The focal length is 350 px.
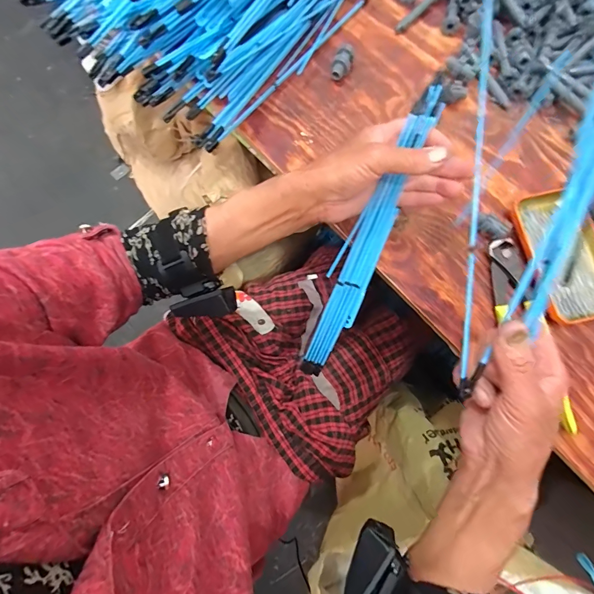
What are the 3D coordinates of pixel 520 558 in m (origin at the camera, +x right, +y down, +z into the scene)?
(0.275, 0.322, 0.430)

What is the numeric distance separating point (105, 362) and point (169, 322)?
0.27m

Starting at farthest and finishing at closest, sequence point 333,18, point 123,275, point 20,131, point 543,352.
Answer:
point 20,131 > point 333,18 > point 123,275 > point 543,352

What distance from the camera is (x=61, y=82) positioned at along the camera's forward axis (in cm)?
149.4

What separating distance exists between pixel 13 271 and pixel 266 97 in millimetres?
346

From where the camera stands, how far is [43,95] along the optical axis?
151.6cm

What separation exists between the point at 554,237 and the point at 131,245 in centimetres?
35.3

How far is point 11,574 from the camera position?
0.15 metres

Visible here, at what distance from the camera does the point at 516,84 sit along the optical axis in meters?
0.43

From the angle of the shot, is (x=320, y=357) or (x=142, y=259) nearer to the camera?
(x=142, y=259)

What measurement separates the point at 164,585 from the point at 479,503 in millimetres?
234

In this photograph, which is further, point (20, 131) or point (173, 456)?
point (20, 131)

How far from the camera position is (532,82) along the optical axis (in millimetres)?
433

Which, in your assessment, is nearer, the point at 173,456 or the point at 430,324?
the point at 173,456

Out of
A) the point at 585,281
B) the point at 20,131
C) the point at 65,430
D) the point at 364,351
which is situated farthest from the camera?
the point at 20,131

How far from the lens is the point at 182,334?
0.52 m

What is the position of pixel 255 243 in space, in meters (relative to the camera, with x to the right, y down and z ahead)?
(-0.042, -0.054, 0.356)

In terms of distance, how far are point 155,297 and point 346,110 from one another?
0.33 meters

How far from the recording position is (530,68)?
43.3 cm

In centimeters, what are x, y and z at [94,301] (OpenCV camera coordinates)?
(-17.1, 0.4, 29.6)

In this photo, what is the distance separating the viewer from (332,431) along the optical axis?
1.681ft

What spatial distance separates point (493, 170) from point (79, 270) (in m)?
0.45

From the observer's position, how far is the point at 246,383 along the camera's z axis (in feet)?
1.68
